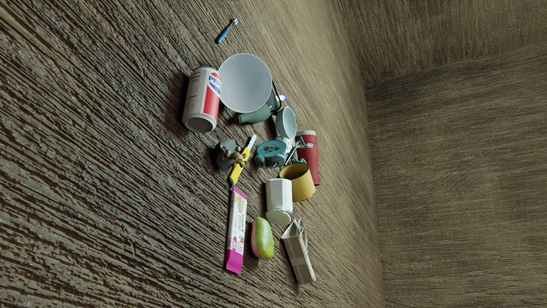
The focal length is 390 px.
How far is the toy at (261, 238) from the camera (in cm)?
100.8
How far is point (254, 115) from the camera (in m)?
1.041
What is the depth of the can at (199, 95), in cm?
83.2
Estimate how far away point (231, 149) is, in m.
0.886
